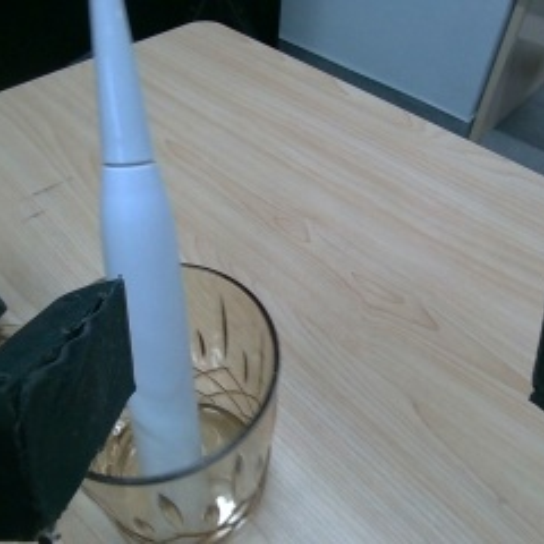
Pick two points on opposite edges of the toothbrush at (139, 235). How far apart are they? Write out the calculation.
Actual size ≈ 2.1 cm
Edge pixels: (104, 240), (173, 231)
Size in the image = sqrt((173 - 104)^2 + (240 - 231)^2) = 70 px
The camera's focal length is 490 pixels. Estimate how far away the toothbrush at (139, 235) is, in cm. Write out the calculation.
Distance = focal length * actual size / size in the image = 490 * 2.1 / 70 = 14.7 cm
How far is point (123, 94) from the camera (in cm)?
13.8
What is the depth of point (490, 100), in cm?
134.0
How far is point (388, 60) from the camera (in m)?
1.463
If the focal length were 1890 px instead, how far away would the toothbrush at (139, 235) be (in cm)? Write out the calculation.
Distance = focal length * actual size / size in the image = 1890 * 2.1 / 70 = 56.7 cm
